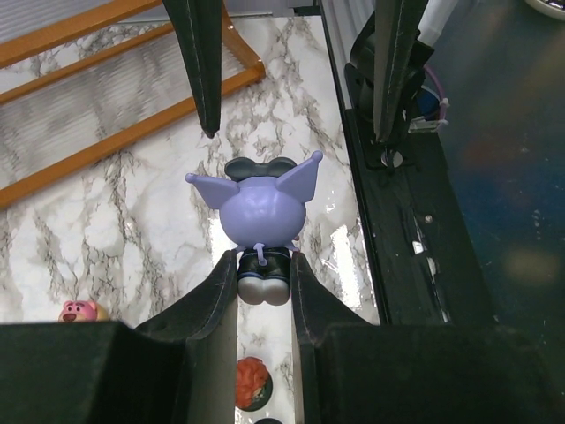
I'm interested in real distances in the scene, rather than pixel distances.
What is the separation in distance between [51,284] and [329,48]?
1.777ft

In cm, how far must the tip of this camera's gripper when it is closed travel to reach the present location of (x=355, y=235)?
31.0

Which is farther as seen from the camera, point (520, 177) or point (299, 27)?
point (299, 27)

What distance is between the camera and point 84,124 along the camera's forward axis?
1.669 ft

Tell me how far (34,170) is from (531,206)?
68.0cm

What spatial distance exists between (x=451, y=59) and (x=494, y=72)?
72 millimetres

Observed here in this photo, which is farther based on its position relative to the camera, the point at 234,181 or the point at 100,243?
the point at 100,243

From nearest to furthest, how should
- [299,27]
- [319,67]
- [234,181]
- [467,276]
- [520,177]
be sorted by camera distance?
1. [234,181]
2. [467,276]
3. [520,177]
4. [319,67]
5. [299,27]

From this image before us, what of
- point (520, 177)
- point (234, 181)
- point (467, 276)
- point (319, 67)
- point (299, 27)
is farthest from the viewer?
point (299, 27)

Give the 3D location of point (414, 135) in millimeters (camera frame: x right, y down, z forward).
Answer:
(190, -118, 506)

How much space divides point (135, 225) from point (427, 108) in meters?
0.454

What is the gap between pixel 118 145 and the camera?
471 millimetres

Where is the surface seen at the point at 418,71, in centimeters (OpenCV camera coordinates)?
(15.4, -16.7, 39.6)

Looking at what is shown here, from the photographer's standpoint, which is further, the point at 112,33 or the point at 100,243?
the point at 112,33

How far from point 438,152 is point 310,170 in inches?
16.75

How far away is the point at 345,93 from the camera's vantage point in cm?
54.2

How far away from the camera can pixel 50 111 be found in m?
0.516

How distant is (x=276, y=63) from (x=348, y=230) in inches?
12.26

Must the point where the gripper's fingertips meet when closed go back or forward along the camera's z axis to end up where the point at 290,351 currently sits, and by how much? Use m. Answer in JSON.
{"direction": "back", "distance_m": 0.117}

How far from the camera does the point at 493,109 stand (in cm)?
52.9

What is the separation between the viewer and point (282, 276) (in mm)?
110

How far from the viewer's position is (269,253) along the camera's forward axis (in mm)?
135

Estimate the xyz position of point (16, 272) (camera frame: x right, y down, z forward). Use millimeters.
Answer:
(-328, 69, 418)

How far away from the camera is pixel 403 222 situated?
450 millimetres

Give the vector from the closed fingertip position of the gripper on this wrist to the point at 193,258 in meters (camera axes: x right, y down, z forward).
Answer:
(-0.106, 0.033, 0.279)

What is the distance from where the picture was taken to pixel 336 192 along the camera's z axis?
18.47 inches

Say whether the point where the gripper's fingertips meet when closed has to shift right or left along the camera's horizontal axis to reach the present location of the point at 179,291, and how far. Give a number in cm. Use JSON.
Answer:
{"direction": "left", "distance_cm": 11.9}
